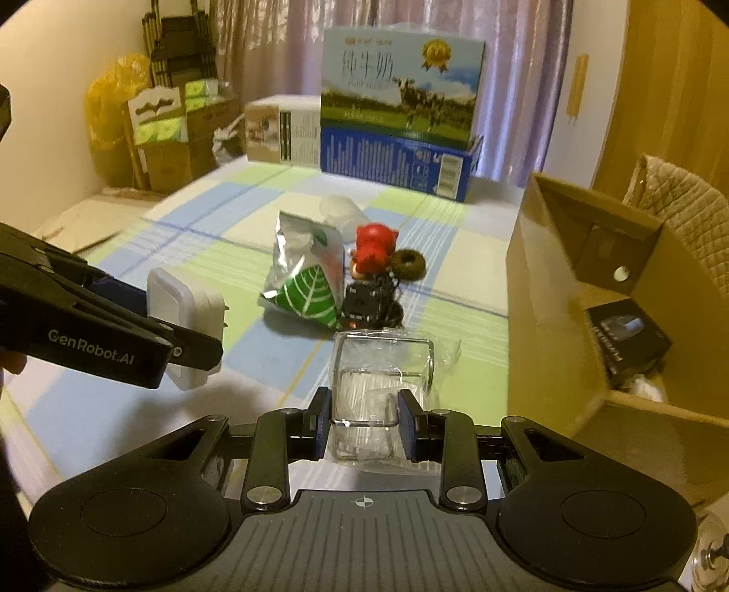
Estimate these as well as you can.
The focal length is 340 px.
What's the camera depth reading for the spot at pixel column 295, row 207 (cm)? A rough figure will do. Write numbers in words.
Answer: Forty-nine centimetres
What's the camera's distance to the spot at pixel column 407, row 430 (cm)? A rough figure will do. Write numbers in words.
Answer: Ten centimetres
I'd like to know how much farther the spot at pixel column 446, row 142 is than the spot at pixel column 411, row 426 from where the camera is. Measure in cm. A rough figure will do. Write numbers in words.
Answer: Thirty-nine centimetres
How far is it from the spot at pixel column 407, row 430 over to the spot at pixel column 205, row 550 (cm)? A rough figure will do. Write numbers in words.
Answer: Eight centimetres
Estimate depth: the spot at pixel column 171, row 331. Measure in cm. A rough figure will do. Write numbers in words.
Answer: Thirteen centimetres
If I'm looking through this camera, how far away is the spot at pixel column 352, row 307 (cm)? A rough figure will do. Write numbers in words.
Answer: Thirty-one centimetres
